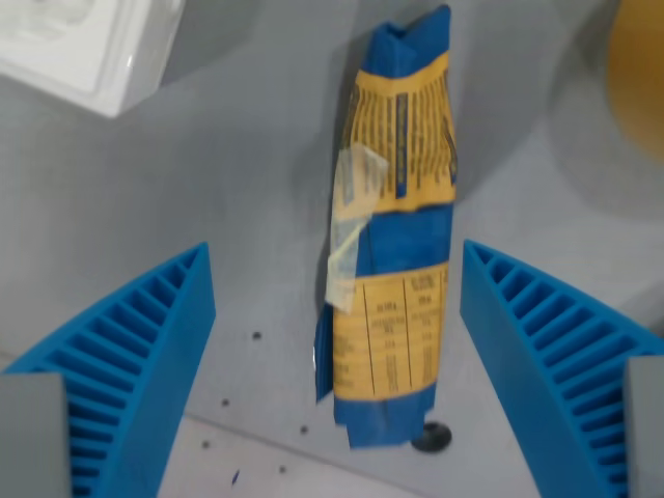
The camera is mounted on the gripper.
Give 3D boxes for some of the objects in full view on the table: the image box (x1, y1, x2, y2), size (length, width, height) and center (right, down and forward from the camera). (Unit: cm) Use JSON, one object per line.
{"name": "blue and yellow packet", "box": [315, 6, 457, 447], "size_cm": [15.0, 4.4, 3.6], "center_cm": [1.8, 0.1, 21.4]}

